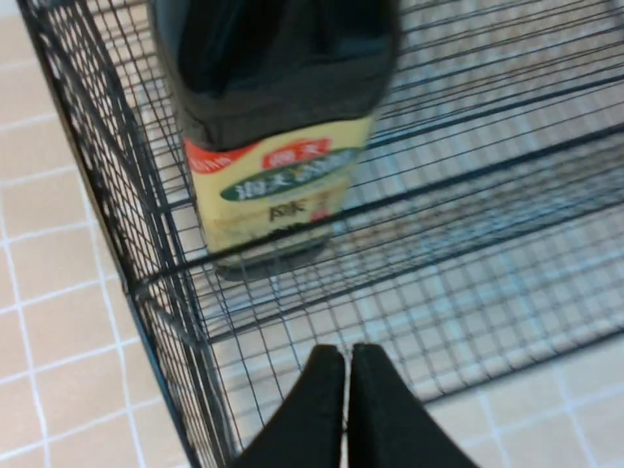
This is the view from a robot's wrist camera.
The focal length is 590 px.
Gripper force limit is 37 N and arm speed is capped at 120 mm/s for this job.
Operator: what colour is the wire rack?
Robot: The wire rack is black.
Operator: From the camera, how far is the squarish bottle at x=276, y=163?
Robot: 190 mm
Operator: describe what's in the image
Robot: A dark bottle with a yellow and red label sits in a black wire basket on a pale tiled surface, with dark gripper tips at the bottom of the frame.
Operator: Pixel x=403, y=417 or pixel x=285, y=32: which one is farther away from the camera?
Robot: pixel x=285, y=32
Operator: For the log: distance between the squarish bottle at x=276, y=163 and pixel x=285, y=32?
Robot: 53 mm
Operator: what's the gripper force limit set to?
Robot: The gripper force limit is 37 N.
